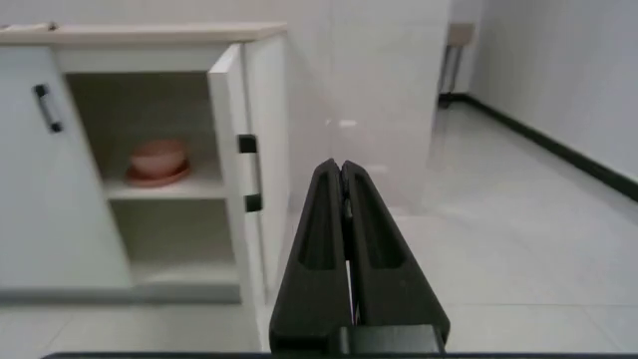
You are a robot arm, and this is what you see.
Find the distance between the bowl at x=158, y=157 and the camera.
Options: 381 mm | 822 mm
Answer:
822 mm
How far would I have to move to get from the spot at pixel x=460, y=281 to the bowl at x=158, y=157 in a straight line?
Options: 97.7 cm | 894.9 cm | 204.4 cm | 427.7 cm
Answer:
97.7 cm
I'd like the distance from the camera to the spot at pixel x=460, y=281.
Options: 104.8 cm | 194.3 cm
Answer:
104.8 cm
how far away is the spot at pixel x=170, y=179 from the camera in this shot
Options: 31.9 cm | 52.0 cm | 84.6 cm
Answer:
84.6 cm
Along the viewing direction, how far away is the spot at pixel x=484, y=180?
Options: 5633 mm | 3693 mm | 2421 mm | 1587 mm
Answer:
1587 mm
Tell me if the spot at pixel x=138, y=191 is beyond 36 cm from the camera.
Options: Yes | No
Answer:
Yes
